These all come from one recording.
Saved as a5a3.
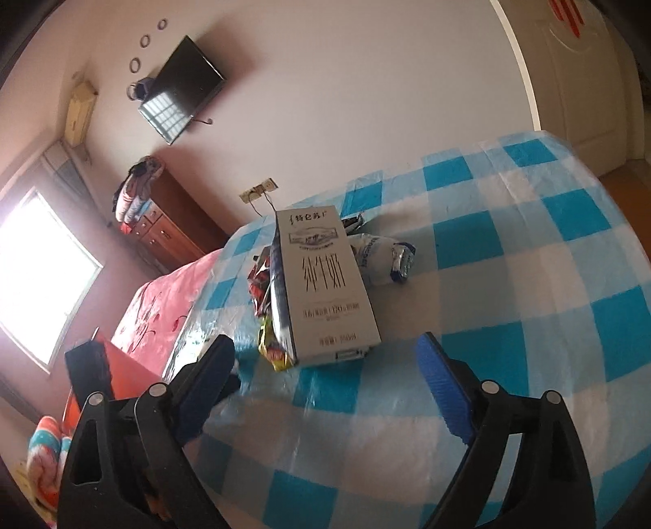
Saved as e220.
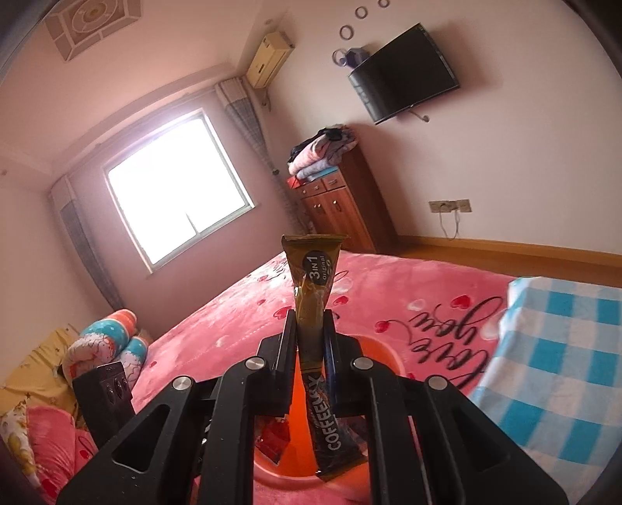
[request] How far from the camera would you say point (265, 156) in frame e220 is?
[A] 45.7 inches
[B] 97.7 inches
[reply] [B]
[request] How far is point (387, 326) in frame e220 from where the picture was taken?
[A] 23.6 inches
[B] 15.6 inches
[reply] [A]
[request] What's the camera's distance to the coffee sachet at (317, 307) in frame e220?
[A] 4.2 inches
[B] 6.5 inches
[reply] [A]
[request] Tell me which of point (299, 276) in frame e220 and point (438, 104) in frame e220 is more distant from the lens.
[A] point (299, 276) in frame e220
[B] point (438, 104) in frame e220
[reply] [B]
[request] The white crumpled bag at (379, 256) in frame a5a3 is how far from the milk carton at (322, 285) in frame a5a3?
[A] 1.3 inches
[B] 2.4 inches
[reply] [B]
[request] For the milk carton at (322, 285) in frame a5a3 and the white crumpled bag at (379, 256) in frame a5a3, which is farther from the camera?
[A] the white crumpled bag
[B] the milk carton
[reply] [A]
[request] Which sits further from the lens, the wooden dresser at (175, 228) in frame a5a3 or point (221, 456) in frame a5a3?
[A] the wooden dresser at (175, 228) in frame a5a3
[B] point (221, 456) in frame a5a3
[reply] [A]
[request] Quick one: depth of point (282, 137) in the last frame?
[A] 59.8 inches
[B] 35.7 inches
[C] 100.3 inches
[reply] [C]
